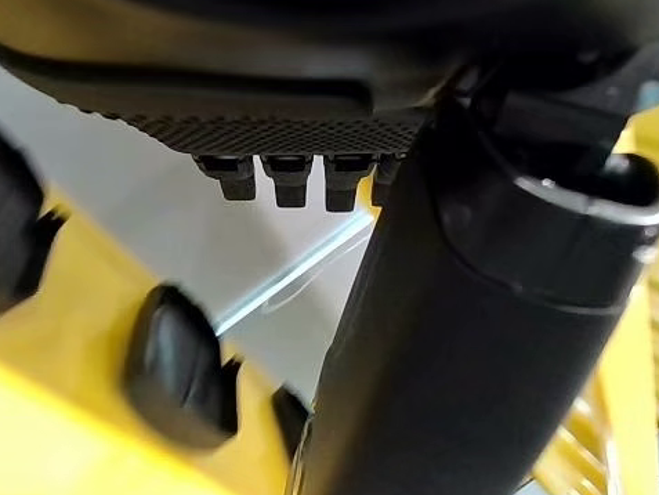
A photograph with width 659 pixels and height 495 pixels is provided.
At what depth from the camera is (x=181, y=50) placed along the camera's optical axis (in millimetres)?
57

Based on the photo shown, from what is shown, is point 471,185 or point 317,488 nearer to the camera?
point 471,185

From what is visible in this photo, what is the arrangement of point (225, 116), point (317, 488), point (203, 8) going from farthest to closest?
point (317, 488) → point (225, 116) → point (203, 8)

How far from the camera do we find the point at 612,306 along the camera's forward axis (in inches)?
2.48

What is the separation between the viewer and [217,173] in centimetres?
12.7

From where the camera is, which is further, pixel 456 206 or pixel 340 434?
pixel 340 434

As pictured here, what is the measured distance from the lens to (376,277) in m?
0.082

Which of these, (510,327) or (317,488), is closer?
(510,327)

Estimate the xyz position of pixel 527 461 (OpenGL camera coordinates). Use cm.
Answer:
(3.7, -4.0, -8.0)

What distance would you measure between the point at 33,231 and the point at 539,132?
164 millimetres

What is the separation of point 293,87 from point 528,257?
43 millimetres

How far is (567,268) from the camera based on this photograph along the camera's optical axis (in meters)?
0.061

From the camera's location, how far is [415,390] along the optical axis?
0.258ft

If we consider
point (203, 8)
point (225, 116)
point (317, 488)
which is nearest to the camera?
point (203, 8)

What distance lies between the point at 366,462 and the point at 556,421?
0.038m

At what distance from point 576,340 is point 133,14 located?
0.078m

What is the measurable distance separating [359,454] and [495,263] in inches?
2.02

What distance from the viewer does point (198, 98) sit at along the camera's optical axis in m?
0.064

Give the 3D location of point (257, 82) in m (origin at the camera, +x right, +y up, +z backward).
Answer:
(-0.011, 0.024, -0.061)

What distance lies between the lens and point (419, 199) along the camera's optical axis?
0.069 metres

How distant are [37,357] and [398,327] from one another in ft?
0.422

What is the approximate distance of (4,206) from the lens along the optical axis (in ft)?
0.473

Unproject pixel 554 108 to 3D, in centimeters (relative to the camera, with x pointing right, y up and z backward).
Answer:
(3.3, 2.0, -6.2)
